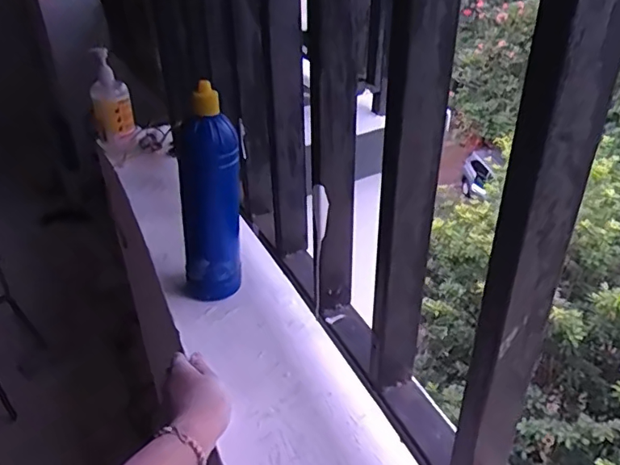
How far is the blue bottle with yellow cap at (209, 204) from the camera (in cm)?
63.4
